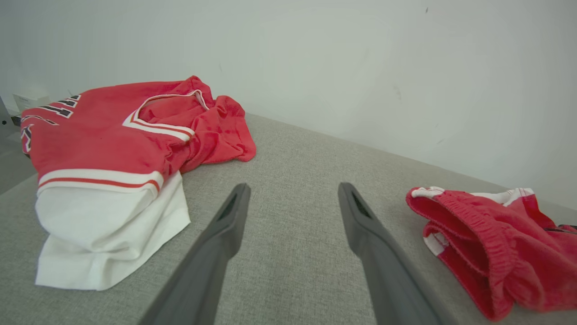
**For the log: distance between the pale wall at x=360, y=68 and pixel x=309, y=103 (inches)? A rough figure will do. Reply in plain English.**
Going straight from the pale wall at x=360, y=68 to pixel x=309, y=103 covers 6 inches.

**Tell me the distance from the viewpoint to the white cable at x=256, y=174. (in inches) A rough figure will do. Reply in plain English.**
There isn't a white cable in this view.

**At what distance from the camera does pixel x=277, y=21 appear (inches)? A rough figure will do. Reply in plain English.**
Pixel x=277, y=21 lies at roughly 19 inches from the camera.

